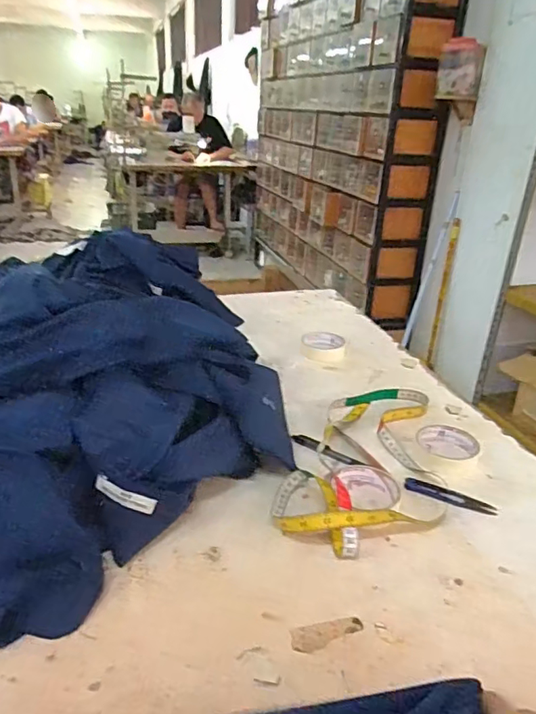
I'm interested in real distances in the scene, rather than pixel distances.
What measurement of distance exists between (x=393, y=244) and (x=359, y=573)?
6.394ft

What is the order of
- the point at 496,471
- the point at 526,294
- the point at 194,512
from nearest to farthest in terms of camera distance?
the point at 194,512, the point at 496,471, the point at 526,294

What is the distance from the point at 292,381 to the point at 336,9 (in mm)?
2269

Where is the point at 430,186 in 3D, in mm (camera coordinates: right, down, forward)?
(682, -713, 2254)

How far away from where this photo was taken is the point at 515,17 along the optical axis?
171.9 centimetres

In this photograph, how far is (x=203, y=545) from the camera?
1.860 ft

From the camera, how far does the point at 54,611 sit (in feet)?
1.561

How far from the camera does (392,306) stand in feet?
7.997

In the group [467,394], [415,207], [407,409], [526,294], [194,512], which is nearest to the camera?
[194,512]

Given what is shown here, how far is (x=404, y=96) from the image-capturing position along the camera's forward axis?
2.056 meters

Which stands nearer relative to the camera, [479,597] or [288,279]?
[479,597]

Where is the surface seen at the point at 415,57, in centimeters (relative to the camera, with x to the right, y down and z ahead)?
(54.1, -110.2, 197.7)

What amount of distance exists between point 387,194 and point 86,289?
1.726 m

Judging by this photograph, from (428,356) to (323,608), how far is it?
1882 mm

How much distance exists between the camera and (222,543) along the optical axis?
1.877 ft

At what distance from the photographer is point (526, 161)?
1711 millimetres

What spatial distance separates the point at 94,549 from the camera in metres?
0.510

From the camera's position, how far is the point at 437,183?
87.69 inches

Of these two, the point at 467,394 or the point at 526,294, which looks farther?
the point at 467,394

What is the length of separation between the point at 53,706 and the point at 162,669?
0.084 metres

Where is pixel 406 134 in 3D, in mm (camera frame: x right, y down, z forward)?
(548, -880, 2132)

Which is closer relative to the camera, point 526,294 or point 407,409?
point 407,409

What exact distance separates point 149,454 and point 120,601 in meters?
0.140
